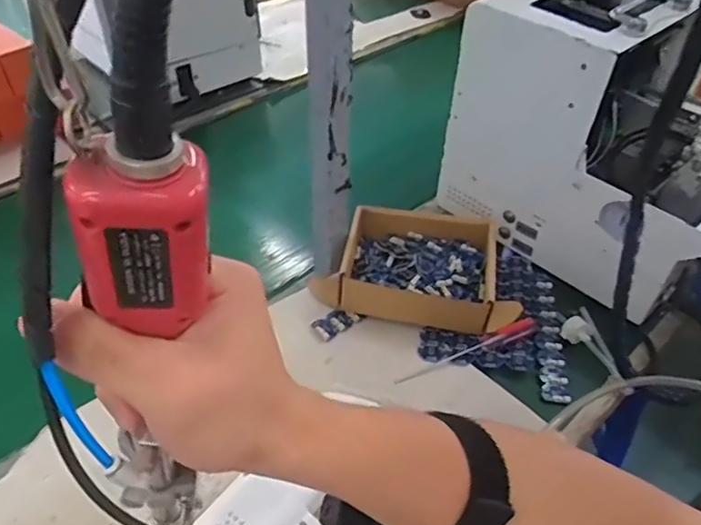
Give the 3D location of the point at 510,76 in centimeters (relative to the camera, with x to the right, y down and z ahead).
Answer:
(16.9, -19.5, 62.1)

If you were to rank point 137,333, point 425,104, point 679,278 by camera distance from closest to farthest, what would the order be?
point 137,333, point 679,278, point 425,104

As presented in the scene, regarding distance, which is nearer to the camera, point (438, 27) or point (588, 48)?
point (588, 48)

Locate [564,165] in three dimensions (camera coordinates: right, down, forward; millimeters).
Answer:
(227, -102, 621)

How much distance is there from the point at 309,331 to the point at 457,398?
169 mm

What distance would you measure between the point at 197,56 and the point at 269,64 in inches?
5.19

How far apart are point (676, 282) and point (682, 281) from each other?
0.060 feet

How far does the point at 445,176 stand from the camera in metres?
0.75

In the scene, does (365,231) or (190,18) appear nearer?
(365,231)

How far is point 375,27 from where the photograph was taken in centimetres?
134.5

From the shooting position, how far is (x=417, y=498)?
272mm

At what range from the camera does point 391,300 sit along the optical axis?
2.037 ft

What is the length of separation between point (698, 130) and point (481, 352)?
0.31 metres

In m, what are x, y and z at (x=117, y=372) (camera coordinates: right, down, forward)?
(-0.080, 0.038, 0.199)

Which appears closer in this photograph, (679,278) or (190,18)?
(679,278)

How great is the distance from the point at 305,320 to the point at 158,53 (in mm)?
490

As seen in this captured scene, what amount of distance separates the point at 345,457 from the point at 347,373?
0.33m

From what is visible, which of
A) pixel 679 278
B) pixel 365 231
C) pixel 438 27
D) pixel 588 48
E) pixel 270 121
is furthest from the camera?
pixel 438 27

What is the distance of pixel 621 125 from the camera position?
2.169ft

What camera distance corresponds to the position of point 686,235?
0.56 m

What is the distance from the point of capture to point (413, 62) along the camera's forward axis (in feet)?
4.41

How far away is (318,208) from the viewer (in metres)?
0.63

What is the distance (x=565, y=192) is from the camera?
63.4 centimetres
